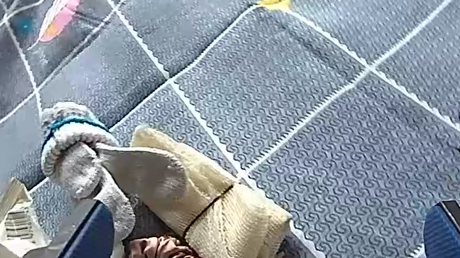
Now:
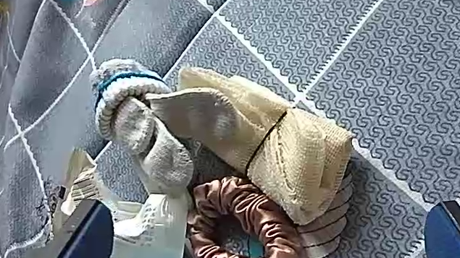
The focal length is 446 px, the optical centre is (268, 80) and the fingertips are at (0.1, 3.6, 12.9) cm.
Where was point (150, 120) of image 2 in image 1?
[98, 169]
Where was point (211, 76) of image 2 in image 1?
[165, 139]
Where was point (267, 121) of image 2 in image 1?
[213, 191]
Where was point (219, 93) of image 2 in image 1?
[174, 157]
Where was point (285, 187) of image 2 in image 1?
[225, 254]
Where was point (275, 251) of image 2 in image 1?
out of view
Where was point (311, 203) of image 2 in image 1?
out of view
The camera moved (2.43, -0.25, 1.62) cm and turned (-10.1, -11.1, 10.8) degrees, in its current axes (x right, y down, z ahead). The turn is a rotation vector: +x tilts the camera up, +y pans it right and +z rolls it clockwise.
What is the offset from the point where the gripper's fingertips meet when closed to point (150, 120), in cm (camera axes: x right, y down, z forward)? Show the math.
Same point in image 1: (98, 169)
Lens distortion: too large to triangulate
Depth by eye ≈ 24.3 cm
Right of the camera ≈ -6.6 cm
Down from the camera ≈ 2.2 cm
Offset = (right, down, depth) − fingertips = (-6.6, 2.2, 24.3) − (0.1, 3.6, 12.9) = (-6.7, -1.4, 11.4) cm
Between the fingers? no
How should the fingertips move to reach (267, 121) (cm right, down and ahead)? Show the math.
Same point in image 1: (213, 191)
Lens distortion: small
Without the rotation = (213, 191) rotated by (10.1, 11.1, -10.8) degrees = (314, 110)
Shift in x = 314 − 267 = 47 px
Pixels from centre = 314 − 268 = 46 px
Depth = (focal length × move right − pixels from centre × move ahead) ÷ shift = (446 × 2.43 − 46 × 1.62) ÷ 47 = (1083.78 − 74.52) ÷ 47 = 1009.26 ÷ 47 = 21.5 cm
Right of the camera = (x − centre x) × depth ÷ focal length = (267 − 268) × 21.5 ÷ 446 = 0.0 cm
Down from the camera = (y − centre y) × depth ÷ focal length = (121 − 80) × 21.5 ÷ 446 = 2.0 cm
Offset = (right, down, depth) − fingertips = (0.0, 2.0, 21.5) − (0.1, 3.6, 12.9) = (-0.1, -1.6, 8.6) cm
Between the fingers? no
